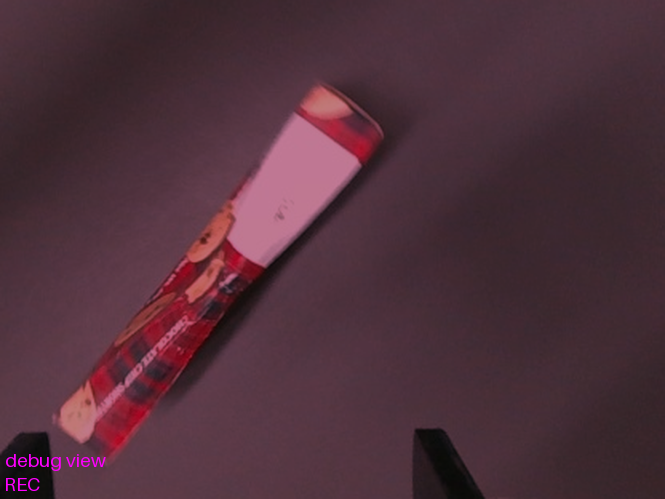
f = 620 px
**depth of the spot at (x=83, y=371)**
About 39.7 centimeters

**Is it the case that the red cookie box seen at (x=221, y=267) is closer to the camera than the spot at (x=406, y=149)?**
Yes

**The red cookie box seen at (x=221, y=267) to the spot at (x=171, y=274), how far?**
About 4.5 centimeters

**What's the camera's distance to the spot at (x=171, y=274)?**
About 35.3 centimeters

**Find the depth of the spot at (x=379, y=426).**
About 40.6 centimeters

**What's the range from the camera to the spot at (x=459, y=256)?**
About 39.1 centimeters

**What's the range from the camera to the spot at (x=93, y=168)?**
About 38.6 centimeters

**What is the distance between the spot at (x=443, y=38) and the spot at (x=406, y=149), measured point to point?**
About 6.8 centimeters

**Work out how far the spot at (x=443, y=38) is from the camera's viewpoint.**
About 37.2 centimeters

